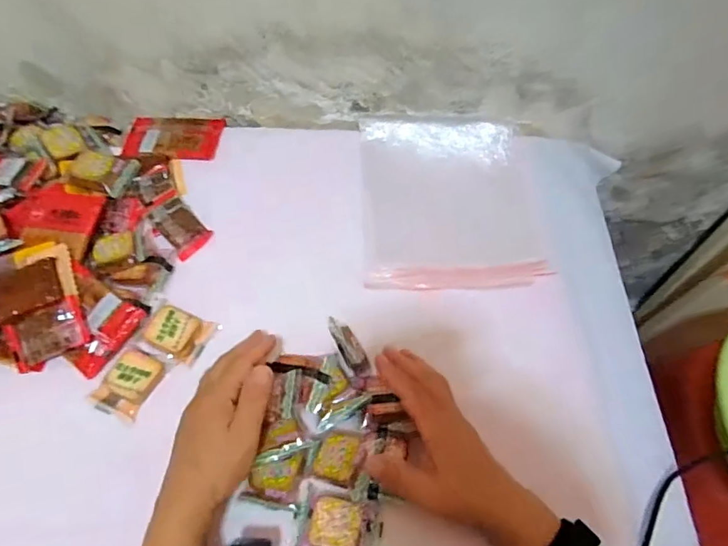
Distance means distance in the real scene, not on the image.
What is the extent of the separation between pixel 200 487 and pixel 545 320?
0.34 meters

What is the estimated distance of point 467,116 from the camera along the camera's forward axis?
59.9 centimetres

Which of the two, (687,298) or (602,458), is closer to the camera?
(602,458)

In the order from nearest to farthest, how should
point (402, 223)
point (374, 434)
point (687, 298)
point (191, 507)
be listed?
1. point (191, 507)
2. point (374, 434)
3. point (402, 223)
4. point (687, 298)

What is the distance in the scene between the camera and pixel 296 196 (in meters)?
0.57

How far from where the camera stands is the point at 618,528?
1.306ft

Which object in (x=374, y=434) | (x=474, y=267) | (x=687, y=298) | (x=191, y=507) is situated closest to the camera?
(x=191, y=507)

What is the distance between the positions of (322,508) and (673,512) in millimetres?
300

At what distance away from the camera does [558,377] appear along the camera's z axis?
45.5cm

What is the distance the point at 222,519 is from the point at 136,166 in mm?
372

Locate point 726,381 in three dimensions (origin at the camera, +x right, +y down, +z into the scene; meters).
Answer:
(0.431, 0.130, 0.580)

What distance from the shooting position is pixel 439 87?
0.58 meters

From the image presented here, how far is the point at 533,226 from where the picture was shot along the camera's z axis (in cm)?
52.6

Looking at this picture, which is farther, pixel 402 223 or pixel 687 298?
pixel 687 298

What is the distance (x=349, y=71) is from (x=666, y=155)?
1.336 feet

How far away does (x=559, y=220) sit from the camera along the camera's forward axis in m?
0.53

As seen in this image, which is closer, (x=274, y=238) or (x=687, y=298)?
(x=274, y=238)

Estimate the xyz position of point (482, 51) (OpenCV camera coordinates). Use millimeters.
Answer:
(127, -237, 547)

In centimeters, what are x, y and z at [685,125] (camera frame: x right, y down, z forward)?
(41.4, -18.9, 64.9)

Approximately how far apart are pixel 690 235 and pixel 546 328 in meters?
0.47

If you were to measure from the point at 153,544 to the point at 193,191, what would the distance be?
1.220ft

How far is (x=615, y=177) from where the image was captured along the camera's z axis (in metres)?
0.69

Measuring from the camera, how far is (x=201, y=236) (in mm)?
525
